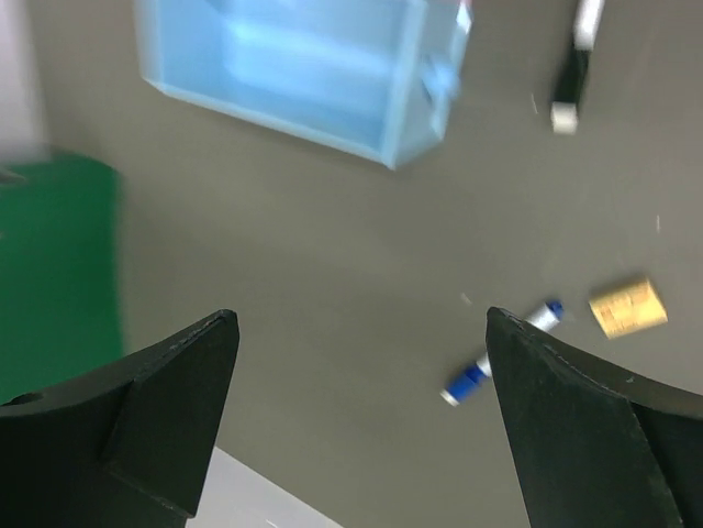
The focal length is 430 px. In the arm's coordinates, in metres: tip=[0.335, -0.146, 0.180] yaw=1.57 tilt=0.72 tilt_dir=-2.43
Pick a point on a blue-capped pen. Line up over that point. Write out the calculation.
Blue-capped pen: at (471, 378)
Spot straight below the gripper: (484, 220)
Gap right in the picture ≈ 0.002 m
Gap up in the picture ≈ -0.117 m
Picture right, in the arm's axes = (cos(yaw), sin(yaw)) = (cos(1.57), sin(1.57)) = (0.001, 1.000)
Picture up, in the arm's axes = (-sin(yaw), cos(yaw)) = (-1.000, 0.001)
Move = gap right · picture right + gap up · picture up = 0.002 · (0.001, 1.000) + (-0.117) · (-1.000, 0.001) = (0.117, 0.002) m
New position = tip + move = (0.335, -0.146) + (0.117, 0.002) = (0.452, -0.144) m
Distance to move = √(0.117² + 0.002²) = 0.117 m
Lined up already (within 0.02 m)? 0.117 ≥ 0.02, so no
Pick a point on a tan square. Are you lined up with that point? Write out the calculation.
Tan square: at (627, 306)
Spot straight below the gripper: (484, 220)
Gap right in the picture ≈ 0.087 m
Gap up in the picture ≈ -0.039 m
Picture right, in the arm's axes = (cos(yaw), sin(yaw)) = (cos(1.57), sin(1.57)) = (0.001, 1.000)
Picture up, in the arm's axes = (-sin(yaw), cos(yaw)) = (-1.000, 0.001)
Move = gap right · picture right + gap up · picture up = 0.087 · (0.001, 1.000) + (-0.039) · (-1.000, 0.001) = (0.039, 0.087) m
New position = tip + move = (0.335, -0.146) + (0.039, 0.087) = (0.374, -0.059) m
Distance to move = √(0.039² + 0.087²) = 0.095 m
Lined up (within 0.02 m)? 0.095 ≥ 0.02, so no
